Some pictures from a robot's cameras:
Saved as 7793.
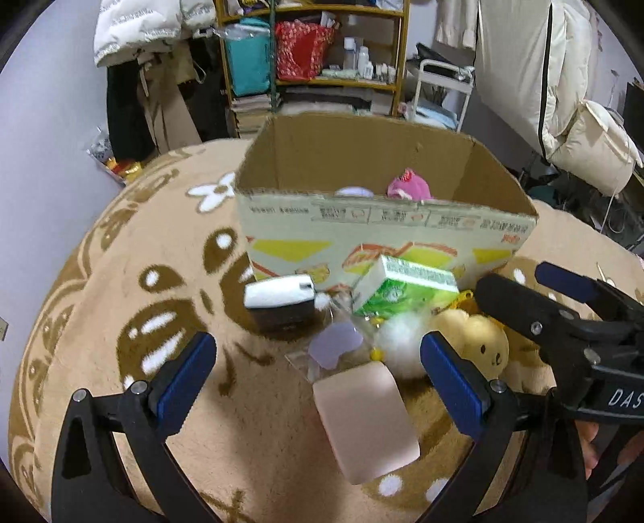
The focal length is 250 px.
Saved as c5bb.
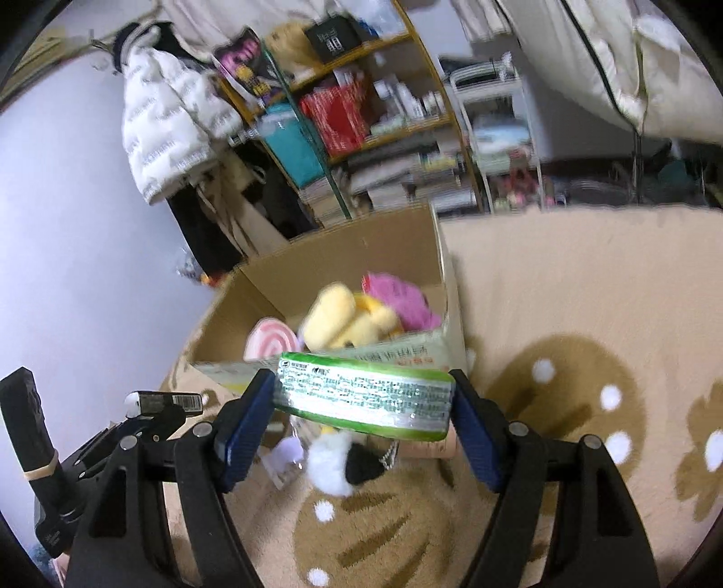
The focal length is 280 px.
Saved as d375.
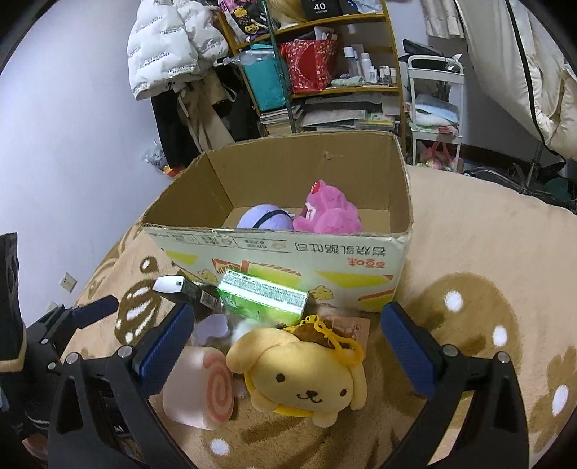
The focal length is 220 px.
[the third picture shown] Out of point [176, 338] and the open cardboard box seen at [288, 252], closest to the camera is point [176, 338].
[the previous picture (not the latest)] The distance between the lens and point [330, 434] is 0.219 m.
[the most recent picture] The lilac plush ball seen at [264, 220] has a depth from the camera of 0.242 m.
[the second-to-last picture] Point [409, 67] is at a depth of 0.784 m.
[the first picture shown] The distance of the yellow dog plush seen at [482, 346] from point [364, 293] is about 0.101 m.
